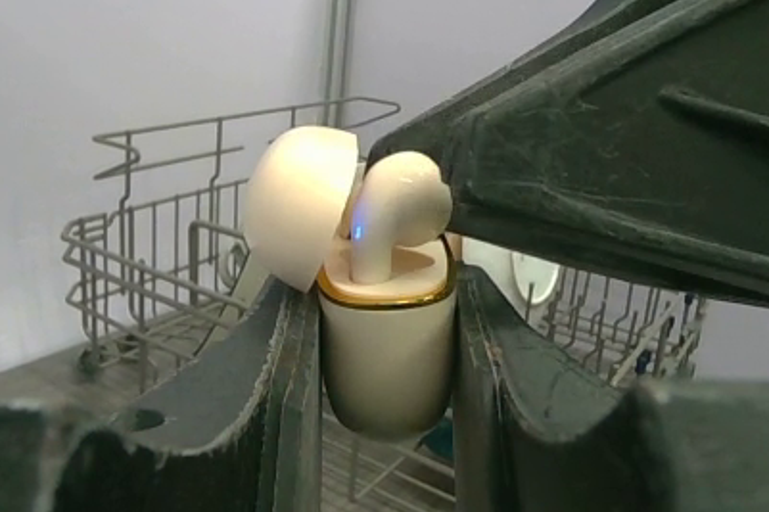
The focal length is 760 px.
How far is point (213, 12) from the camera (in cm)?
87.4
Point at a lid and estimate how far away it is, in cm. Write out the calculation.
Location: (302, 185)
Endpoints: (268, 269), (324, 126)
Size in the image = sqrt((324 - 268)^2 + (269 - 126)^2) = 154 px
Actual size: about 2.3 cm
Distance from the camera = focal length * actual size / size in the image = 760 * 2.3 / 154 = 11.4 cm
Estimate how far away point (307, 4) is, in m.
1.006
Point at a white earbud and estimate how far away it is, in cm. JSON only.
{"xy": [403, 204], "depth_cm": 11.3}
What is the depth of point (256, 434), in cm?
7.1
